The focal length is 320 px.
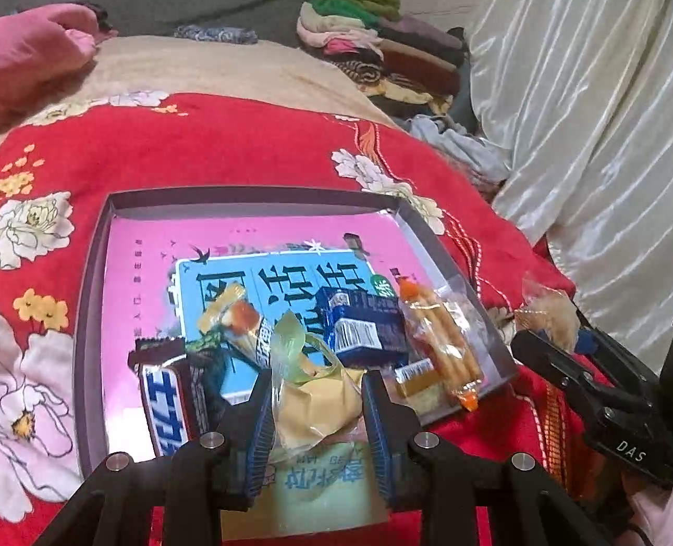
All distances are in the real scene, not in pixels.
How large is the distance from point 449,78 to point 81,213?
6.202 feet

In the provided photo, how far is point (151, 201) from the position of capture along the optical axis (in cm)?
23.9

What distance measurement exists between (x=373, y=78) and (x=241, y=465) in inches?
65.94

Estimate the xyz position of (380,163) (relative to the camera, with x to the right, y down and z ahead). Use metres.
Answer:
(0.072, -0.178, 0.500)

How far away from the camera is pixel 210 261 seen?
0.784 feet

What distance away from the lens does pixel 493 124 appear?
150.2cm

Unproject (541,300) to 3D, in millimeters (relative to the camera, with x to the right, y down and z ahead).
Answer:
(122, 14, 163)

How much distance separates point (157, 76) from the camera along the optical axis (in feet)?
1.882

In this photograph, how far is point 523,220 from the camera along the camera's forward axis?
1300 millimetres

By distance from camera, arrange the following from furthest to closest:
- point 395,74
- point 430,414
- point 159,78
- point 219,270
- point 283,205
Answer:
point 395,74
point 159,78
point 283,205
point 219,270
point 430,414

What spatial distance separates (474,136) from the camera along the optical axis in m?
1.481

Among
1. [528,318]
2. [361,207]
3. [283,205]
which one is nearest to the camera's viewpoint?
[528,318]

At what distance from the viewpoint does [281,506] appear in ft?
0.324

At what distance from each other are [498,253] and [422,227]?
12.3cm

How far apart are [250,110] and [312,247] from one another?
35.0 centimetres

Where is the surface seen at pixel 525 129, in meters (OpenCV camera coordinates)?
(0.954, -0.739, 1.310)

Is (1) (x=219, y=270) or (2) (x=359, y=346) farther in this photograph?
(1) (x=219, y=270)

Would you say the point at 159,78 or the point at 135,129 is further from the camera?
the point at 159,78

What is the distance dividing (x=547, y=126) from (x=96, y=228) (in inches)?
64.44

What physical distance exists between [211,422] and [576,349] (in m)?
0.238

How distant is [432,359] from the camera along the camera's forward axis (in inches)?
7.94

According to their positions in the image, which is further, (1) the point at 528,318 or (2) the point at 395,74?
(2) the point at 395,74

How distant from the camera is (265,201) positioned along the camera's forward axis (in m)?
0.291
